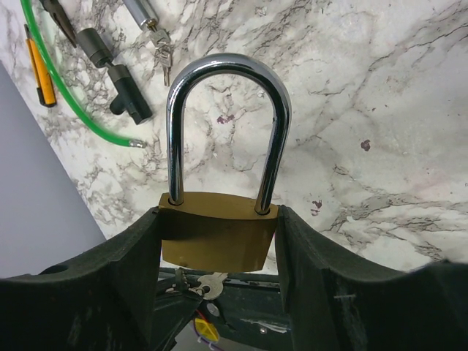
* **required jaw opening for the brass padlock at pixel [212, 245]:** 47 mm
